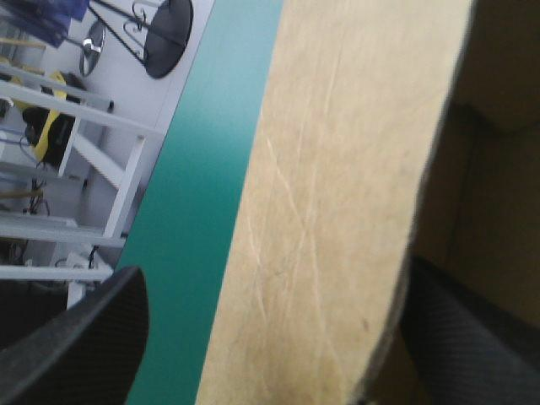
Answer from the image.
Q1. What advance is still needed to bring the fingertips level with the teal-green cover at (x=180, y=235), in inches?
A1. The teal-green cover at (x=180, y=235) is 13.5 inches ahead.

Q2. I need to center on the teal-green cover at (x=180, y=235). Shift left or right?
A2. Hmm, left.

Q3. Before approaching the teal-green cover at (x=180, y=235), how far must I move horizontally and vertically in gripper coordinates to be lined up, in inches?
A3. You'd move 4.0 inches left and 6.5 inches down.

